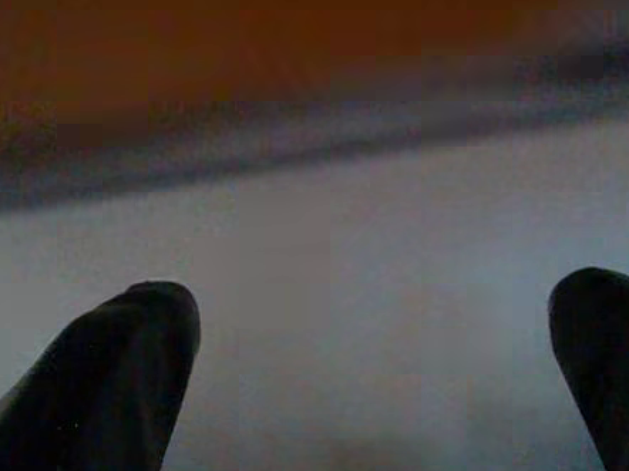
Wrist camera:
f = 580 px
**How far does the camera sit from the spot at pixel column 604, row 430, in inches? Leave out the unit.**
3.3

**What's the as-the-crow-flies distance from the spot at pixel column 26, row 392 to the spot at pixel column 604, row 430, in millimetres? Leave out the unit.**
80

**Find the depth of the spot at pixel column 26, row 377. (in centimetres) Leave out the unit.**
7.0

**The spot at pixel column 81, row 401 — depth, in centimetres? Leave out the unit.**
6.6

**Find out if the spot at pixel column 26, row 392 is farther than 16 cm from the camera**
No

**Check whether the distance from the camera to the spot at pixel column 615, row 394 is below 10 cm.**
Yes

